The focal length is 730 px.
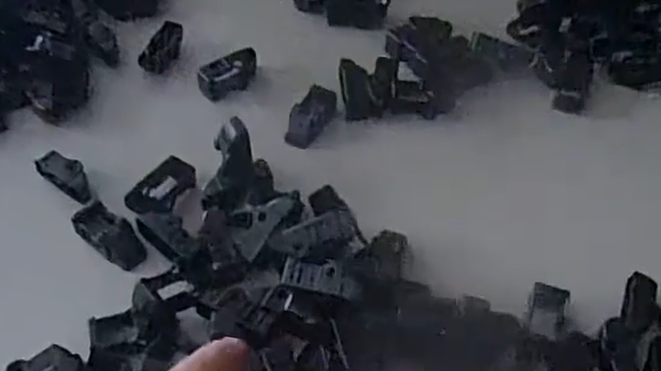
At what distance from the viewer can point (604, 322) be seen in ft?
1.44

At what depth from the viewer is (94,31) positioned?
1.864ft

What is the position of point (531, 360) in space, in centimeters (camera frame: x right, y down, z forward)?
(11.6, 10.1, 42.3)

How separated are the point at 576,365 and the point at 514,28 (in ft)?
0.97

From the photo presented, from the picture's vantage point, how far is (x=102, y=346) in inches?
16.12

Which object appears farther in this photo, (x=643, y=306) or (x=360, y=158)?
(x=360, y=158)

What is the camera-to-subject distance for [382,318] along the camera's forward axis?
0.42m

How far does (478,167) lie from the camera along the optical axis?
0.56 meters

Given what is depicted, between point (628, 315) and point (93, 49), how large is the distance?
1.378 feet

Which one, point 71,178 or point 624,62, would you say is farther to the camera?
point 624,62

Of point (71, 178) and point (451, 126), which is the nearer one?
point (71, 178)

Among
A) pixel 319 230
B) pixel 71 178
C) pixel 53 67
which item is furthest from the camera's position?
pixel 53 67

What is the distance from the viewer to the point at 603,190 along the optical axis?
54.0 centimetres

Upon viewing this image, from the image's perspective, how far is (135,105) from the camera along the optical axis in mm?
543

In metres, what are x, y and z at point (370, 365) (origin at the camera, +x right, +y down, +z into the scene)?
(0.022, 0.099, 0.403)

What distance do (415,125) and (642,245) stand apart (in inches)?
7.30

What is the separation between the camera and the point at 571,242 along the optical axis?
54.2cm

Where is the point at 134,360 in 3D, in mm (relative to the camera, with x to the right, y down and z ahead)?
(-109, 97, 409)

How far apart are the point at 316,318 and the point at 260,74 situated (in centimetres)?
22.6

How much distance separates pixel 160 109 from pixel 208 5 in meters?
0.12

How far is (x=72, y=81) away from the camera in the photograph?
1.776 feet

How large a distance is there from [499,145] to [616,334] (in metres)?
0.18

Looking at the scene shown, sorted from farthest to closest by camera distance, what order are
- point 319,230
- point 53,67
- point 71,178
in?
point 53,67
point 71,178
point 319,230
